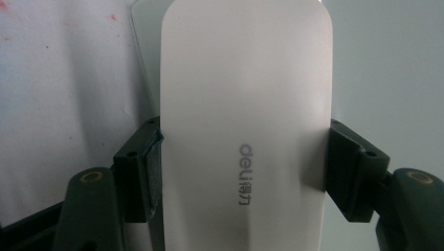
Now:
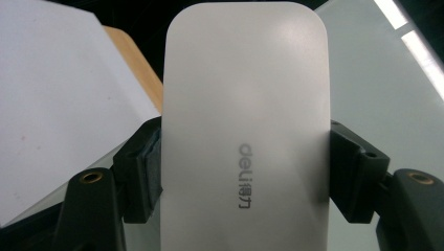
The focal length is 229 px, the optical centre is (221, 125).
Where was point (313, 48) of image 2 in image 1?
moved
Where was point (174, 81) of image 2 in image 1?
moved
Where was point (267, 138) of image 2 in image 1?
moved
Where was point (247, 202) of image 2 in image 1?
moved
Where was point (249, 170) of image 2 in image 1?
moved
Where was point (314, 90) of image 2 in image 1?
moved
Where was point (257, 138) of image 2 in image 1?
moved
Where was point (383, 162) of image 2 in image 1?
on the gripper
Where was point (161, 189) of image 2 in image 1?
on the gripper
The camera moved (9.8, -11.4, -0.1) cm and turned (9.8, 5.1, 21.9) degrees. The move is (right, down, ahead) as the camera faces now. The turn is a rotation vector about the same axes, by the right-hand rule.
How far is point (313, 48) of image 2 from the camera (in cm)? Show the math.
Match in image 1: it moved, so can't triangulate
Estimated depth ≈ 7.7 cm
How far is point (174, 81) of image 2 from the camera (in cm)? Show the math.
Match in image 1: it moved, so can't triangulate
Estimated depth ≈ 7.8 cm
